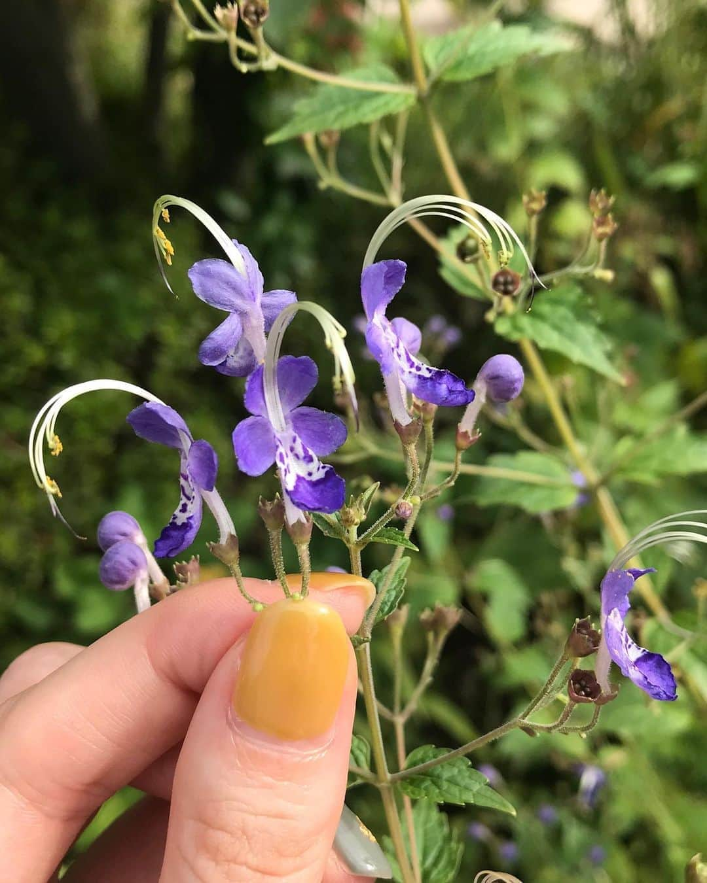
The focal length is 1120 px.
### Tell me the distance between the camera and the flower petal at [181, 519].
~133 millimeters

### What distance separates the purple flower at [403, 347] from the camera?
~132 millimeters

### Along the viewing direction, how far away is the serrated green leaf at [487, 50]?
~202 millimeters

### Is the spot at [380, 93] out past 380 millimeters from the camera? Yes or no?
No

